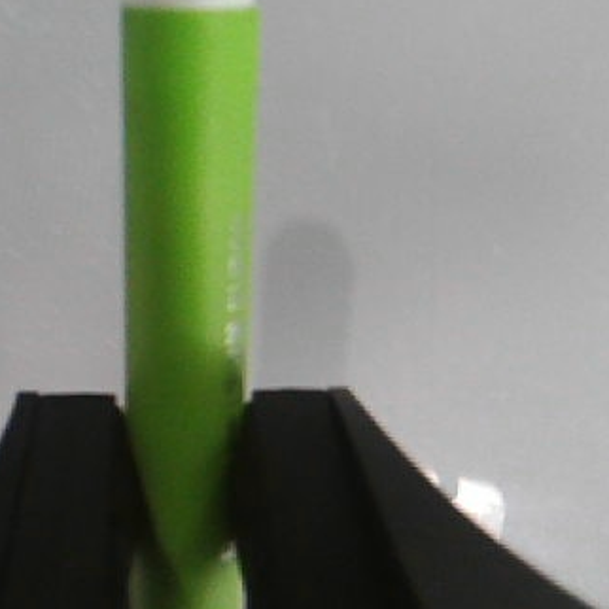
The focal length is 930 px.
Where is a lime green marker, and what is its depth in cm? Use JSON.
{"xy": [190, 21], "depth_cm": 8.8}
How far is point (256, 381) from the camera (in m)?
0.170
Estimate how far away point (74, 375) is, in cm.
17.2
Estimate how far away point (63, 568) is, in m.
0.082
